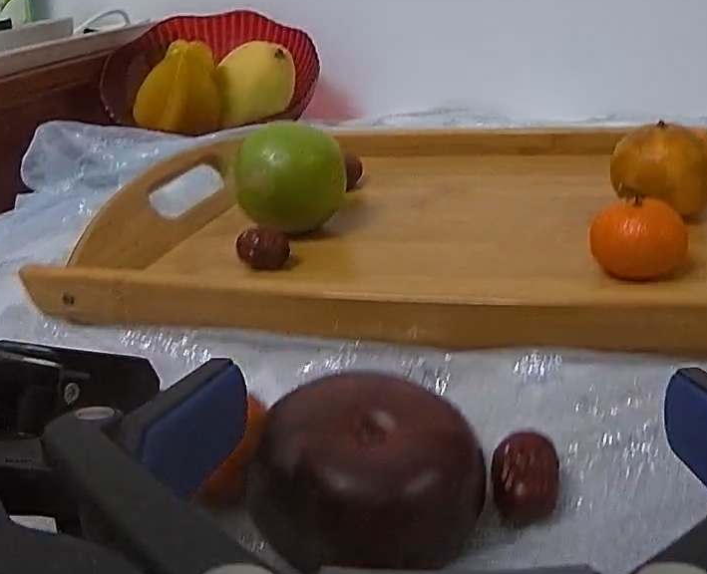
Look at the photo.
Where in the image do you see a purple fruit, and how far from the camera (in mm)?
(368, 478), 179 mm
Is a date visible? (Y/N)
Y.
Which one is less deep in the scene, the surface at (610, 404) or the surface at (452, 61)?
surface at (610, 404)
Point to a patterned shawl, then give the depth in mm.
No patterned shawl visible.
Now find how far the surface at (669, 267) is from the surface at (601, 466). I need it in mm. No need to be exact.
109
